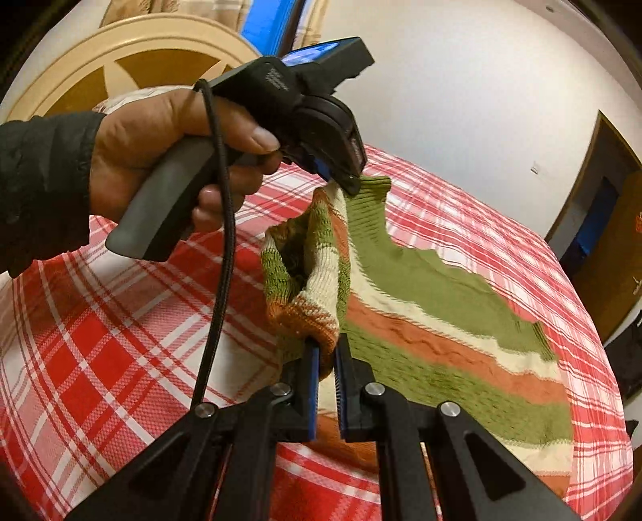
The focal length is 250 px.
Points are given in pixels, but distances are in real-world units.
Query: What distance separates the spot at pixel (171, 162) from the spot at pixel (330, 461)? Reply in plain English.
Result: They're about 18.9cm apart.
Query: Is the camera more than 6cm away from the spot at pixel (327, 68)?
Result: Yep.
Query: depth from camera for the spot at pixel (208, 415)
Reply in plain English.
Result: Maybe 6.3cm.
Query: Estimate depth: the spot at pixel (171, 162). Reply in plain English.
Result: Estimated at 9.8cm.
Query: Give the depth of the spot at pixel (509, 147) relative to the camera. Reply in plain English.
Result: Its depth is about 136.0cm.
